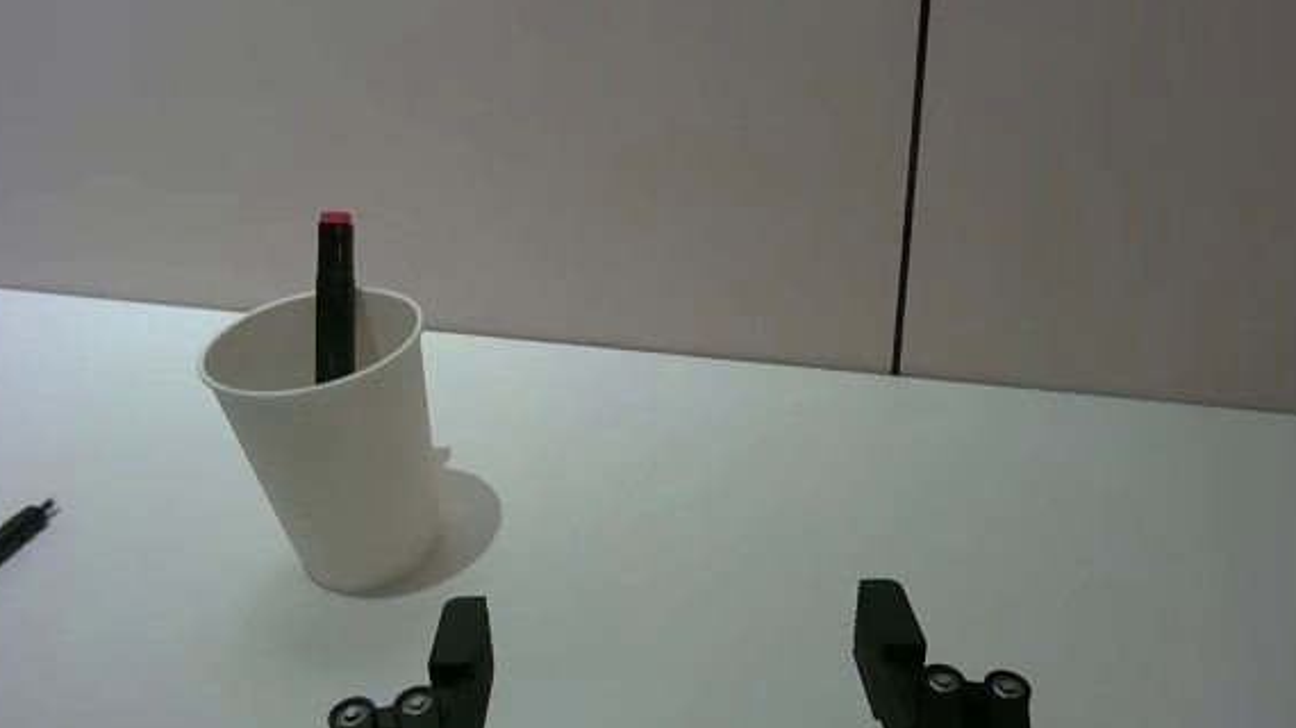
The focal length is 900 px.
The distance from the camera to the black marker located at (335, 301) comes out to 391 millimeters.
